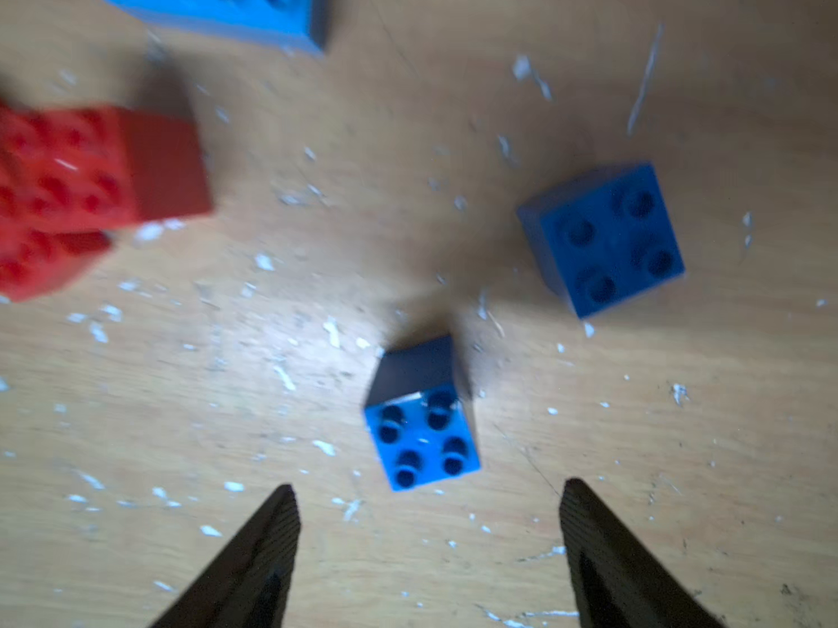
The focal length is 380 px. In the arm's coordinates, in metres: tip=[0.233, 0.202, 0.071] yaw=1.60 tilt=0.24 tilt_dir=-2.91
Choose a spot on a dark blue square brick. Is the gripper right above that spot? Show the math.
Dark blue square brick: at (419, 418)
Going straight down, the gripper lands at: (425, 435)
Error right in the image: about -0.002 m
Error up in the image: about 0.006 m
Image right, in the arm's axes = (cos(yaw), sin(yaw)) = (cos(1.60), sin(1.60)) = (-0.029, 1.000)
Image up, in the arm's axes = (-sin(yaw), cos(yaw)) = (-1.000, -0.029)
Move = error right * image right + error up * image up = -0.002 * (-0.029, 1.000) + 0.006 * (-1.000, -0.029) = (-0.006, -0.002) m
Goal = tip + move = (0.233, 0.202) + (-0.006, -0.002) = (0.227, 0.200) m
Length of the move = sqrt((-0.006)^2 + (-0.002)^2) = 0.006 m
Lined up (within 0.02 m)? 0.006 < 0.02, so yes
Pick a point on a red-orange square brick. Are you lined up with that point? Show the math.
Red-orange square brick: at (111, 164)
Going straight down, the gripper lands at: (425, 435)
Error right in the image: about -0.090 m
Error up in the image: about 0.079 m
Image right, in the arm's axes = (cos(yaw), sin(yaw)) = (cos(1.60), sin(1.60)) = (-0.029, 1.000)
Image up, in the arm's axes = (-sin(yaw), cos(yaw)) = (-1.000, -0.029)
Move = error right * image right + error up * image up = -0.090 * (-0.029, 1.000) + 0.079 * (-1.000, -0.029) = (-0.076, -0.092) m
Goal = tip + move = (0.233, 0.202) + (-0.076, -0.092) = (0.157, 0.110) m
Length of the move = sqrt((-0.076)^2 + (-0.092)^2) = 0.119 m
Lined up (within 0.02 m)? 0.119 >= 0.02, so no
